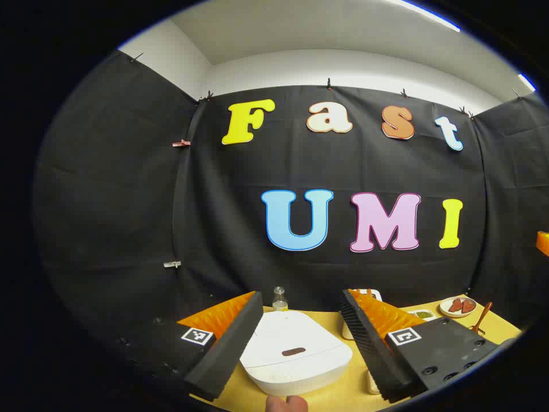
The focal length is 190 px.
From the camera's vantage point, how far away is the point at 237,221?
2.876 feet

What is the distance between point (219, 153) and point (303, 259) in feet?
2.455

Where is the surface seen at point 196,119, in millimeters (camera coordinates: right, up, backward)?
(-517, 616, -977)

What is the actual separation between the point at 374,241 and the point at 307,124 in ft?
2.415

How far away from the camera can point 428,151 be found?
679mm

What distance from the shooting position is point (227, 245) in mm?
867

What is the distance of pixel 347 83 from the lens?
2.724 feet

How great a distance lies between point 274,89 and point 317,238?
1.003 metres

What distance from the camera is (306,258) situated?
2.605 ft

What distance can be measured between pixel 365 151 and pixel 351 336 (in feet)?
2.967

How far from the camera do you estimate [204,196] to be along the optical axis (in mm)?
907

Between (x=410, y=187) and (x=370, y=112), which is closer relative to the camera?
(x=410, y=187)

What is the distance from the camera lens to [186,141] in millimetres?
964

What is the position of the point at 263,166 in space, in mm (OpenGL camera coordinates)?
(-57, 219, -873)

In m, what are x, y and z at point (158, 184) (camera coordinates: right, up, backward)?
(-0.602, 0.125, -0.804)

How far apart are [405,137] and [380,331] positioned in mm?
1024

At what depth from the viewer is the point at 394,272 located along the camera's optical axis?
27.12 inches

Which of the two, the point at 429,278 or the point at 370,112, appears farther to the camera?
the point at 370,112

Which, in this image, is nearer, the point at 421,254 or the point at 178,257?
the point at 421,254

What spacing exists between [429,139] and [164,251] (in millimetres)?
1582

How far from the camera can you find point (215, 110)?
3.175ft
